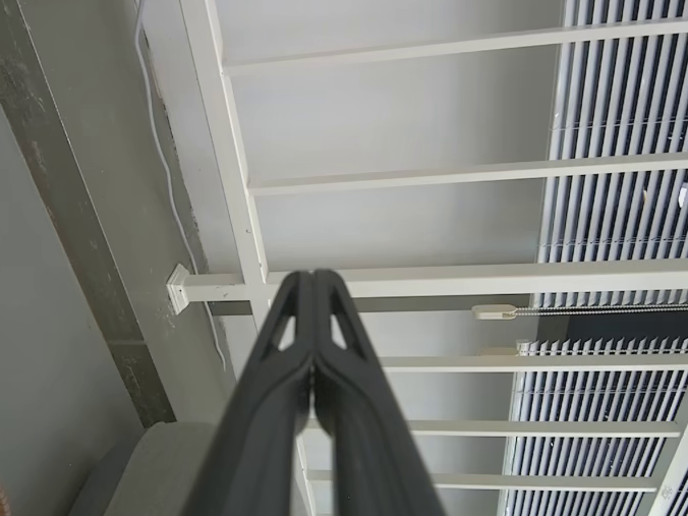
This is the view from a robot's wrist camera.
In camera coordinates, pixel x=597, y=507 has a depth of 124.0 cm.
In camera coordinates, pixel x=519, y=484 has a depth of 117.5 cm.
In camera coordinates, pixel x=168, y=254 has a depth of 88.9 cm.
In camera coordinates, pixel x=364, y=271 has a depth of 89.2 cm.
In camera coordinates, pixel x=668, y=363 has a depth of 98.5 cm.
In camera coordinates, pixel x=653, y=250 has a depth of 90.1 cm.
